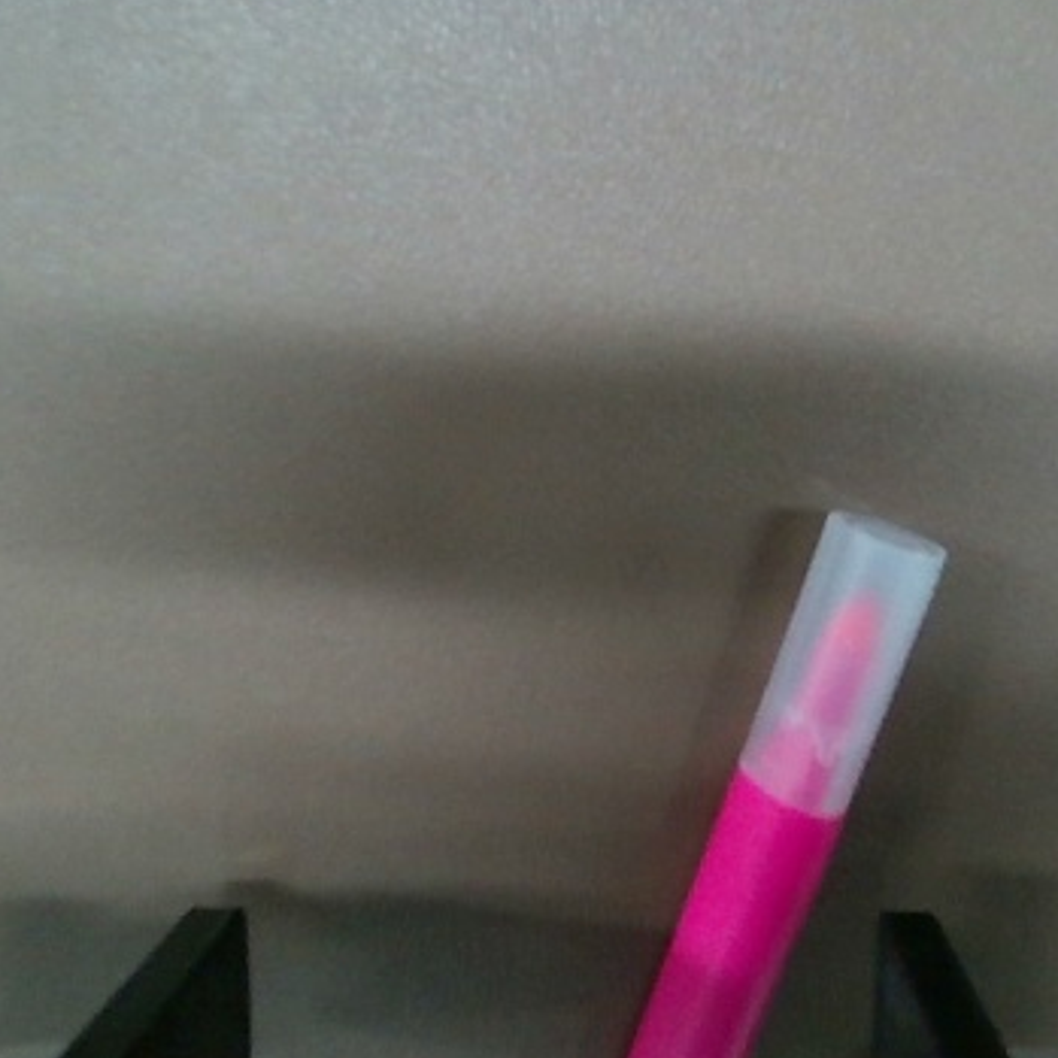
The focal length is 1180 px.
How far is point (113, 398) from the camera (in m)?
0.13
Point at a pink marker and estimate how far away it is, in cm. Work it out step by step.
Location: (874, 574)
Opposite edges: (703, 860), (811, 900)
Size in pixels = √((811 - 703)² + (900 - 860)²) = 115 px
True size ≈ 1.4 cm
Depth = focal length · true size / size in pixels = 1180 · 1.4 / 115 = 14.4 cm
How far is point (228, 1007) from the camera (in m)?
0.15
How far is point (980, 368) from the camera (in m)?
0.14
